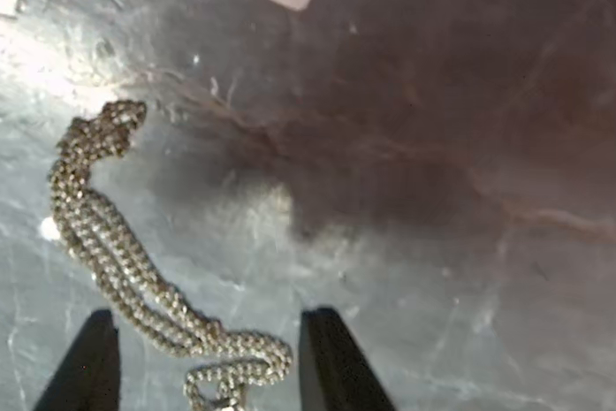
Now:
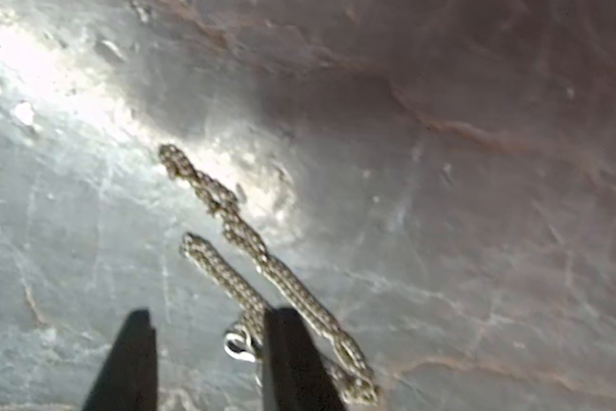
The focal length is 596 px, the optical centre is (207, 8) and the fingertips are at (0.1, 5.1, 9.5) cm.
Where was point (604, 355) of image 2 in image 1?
out of view
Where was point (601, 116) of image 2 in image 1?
out of view
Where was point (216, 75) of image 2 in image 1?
[261, 175]
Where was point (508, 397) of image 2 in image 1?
out of view
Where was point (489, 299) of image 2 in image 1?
[599, 401]
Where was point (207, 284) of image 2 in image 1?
[267, 397]
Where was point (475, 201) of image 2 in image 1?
[576, 296]
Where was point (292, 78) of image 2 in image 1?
[350, 173]
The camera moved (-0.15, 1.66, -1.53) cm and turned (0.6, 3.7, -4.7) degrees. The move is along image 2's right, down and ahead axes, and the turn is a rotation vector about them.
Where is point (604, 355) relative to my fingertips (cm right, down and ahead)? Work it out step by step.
Match in image 1: out of view, so can't triangulate
Depth by eye ≈ 13.6 cm
Right of the camera ≈ 9.1 cm
Down from the camera ≈ 7.4 cm
Offset = (right, down, depth) − fingertips = (9.1, 7.4, 13.6) − (0.1, 5.1, 9.5) = (9.0, 2.3, 4.1) cm
Between the fingers? no
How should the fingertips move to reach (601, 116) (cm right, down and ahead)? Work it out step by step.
Match in image 1: out of view, so can't triangulate
Depth by eye ≈ 12.0 cm
Right of the camera ≈ 8.0 cm
Down from the camera ≈ 2.0 cm
Offset = (right, down, depth) − fingertips = (8.0, 2.0, 12.0) − (0.1, 5.1, 9.5) = (7.9, -3.1, 2.5) cm
Between the fingers? no
